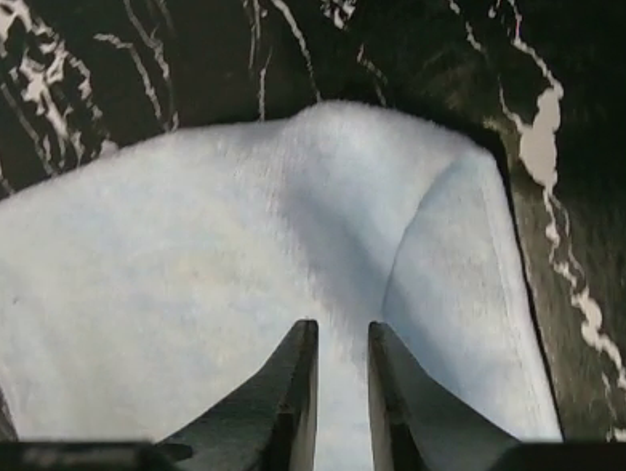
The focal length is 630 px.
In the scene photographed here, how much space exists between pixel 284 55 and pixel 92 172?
4.50 inches

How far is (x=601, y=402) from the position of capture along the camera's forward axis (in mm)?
191

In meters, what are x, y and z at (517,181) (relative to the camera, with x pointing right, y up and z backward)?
(0.061, 0.016, -0.183)

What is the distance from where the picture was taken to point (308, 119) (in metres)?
0.209

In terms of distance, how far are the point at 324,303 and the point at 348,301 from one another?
0.010 metres

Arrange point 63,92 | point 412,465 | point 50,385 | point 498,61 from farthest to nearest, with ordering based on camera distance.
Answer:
1. point 50,385
2. point 63,92
3. point 498,61
4. point 412,465

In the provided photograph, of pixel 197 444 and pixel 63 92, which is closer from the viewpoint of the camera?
pixel 197 444

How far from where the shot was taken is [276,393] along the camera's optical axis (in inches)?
3.88

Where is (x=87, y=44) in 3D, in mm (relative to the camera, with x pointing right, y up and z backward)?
(-94, 80, -269)

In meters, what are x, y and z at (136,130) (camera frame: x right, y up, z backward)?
(-0.074, 0.044, -0.270)

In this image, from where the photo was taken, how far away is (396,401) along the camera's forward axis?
9.4 cm

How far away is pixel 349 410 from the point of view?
24.3cm

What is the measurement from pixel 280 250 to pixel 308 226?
0.061 feet

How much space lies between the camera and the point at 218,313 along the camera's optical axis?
271 millimetres

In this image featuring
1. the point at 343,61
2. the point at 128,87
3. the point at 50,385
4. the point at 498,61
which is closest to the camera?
the point at 498,61

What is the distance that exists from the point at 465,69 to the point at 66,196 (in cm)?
19.9

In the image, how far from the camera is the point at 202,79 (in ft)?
0.786

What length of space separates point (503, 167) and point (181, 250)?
142 millimetres

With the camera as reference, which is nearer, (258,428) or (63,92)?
(258,428)

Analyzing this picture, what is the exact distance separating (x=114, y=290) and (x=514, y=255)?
0.649 ft

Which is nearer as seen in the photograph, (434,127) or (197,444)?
(197,444)

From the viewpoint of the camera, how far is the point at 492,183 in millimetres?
187

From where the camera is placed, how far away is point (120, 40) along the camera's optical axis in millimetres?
257
